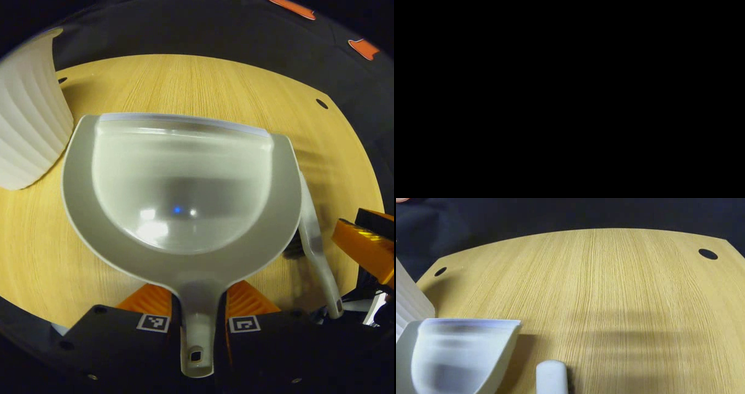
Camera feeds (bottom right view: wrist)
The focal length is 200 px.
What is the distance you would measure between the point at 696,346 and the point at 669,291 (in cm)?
13.2

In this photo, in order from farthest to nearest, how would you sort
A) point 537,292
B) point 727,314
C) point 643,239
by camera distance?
point 643,239, point 537,292, point 727,314

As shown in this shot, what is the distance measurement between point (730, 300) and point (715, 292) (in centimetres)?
3.7

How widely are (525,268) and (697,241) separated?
0.498m

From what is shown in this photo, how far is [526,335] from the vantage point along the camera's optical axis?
0.305 m

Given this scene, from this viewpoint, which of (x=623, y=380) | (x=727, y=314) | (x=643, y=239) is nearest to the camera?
(x=623, y=380)

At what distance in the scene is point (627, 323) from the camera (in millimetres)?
290

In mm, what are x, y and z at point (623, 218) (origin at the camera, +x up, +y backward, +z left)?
(273, -542, -157)

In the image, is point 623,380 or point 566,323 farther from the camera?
point 566,323

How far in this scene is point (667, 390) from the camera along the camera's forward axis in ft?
0.648

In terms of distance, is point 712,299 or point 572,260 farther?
point 572,260

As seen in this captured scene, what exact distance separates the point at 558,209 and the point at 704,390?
60.7 cm

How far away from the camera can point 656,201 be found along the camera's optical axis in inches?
18.43

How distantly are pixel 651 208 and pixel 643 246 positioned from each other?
0.526 ft

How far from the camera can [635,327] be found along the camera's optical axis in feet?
0.929

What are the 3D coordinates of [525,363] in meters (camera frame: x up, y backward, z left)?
(-0.109, -0.264, 0.067)

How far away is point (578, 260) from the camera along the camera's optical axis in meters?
0.453

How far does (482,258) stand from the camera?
58.2 centimetres

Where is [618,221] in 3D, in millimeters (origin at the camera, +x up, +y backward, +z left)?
(266, -552, -142)

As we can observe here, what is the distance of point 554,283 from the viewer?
1.304ft

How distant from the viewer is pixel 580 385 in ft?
0.735

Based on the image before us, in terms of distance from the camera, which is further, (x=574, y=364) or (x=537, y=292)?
(x=537, y=292)

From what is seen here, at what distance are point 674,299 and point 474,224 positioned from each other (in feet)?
2.192
